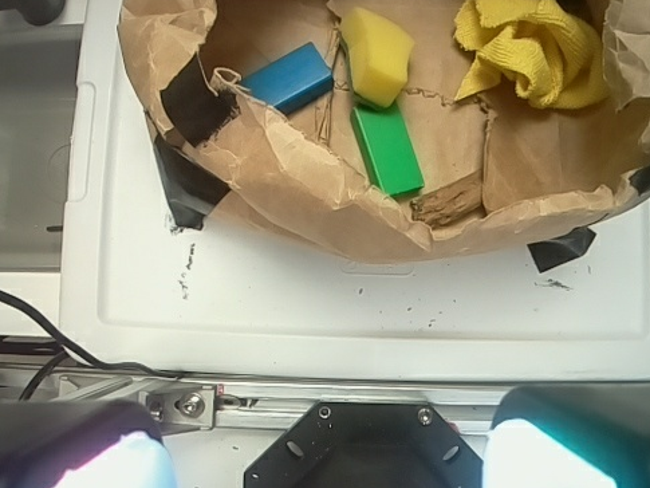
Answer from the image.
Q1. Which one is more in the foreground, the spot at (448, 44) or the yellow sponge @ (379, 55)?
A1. yellow sponge @ (379, 55)

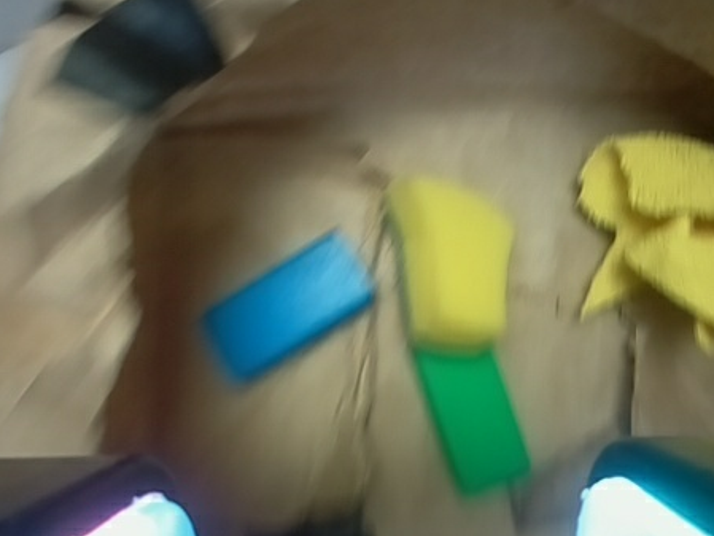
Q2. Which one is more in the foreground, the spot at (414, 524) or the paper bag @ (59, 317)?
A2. paper bag @ (59, 317)

